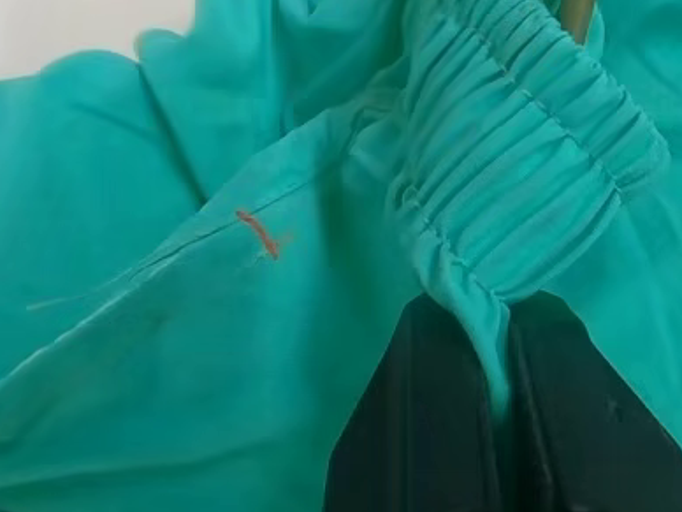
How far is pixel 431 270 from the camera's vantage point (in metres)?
0.07

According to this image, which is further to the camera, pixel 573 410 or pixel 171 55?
pixel 171 55

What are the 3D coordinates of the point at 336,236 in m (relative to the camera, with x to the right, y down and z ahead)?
(0.000, -0.003, 0.112)

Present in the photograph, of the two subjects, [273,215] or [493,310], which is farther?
[273,215]

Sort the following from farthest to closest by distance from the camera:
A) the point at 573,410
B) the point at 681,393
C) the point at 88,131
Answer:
the point at 88,131 → the point at 681,393 → the point at 573,410

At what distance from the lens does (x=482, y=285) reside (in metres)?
0.08

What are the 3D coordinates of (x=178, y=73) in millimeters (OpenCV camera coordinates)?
(-34, -39, 150)

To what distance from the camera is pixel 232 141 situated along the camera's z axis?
0.465ft

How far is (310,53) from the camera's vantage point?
0.15 meters

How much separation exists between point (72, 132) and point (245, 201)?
0.183 ft

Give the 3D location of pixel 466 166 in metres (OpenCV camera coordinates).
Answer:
(0.014, -0.010, 0.078)

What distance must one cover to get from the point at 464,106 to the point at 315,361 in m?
0.05

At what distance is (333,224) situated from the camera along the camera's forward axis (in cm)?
11.2

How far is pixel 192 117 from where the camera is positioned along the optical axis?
14.5 cm

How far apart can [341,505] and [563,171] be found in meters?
0.04

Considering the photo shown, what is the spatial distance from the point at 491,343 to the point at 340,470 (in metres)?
0.02

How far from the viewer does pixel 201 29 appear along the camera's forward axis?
0.517 feet

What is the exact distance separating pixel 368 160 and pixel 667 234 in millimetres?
49

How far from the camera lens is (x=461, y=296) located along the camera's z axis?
0.07 m

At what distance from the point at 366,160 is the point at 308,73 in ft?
0.16

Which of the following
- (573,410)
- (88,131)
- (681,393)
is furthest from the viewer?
(88,131)

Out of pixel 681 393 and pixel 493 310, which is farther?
pixel 681 393

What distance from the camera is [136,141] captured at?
0.15m
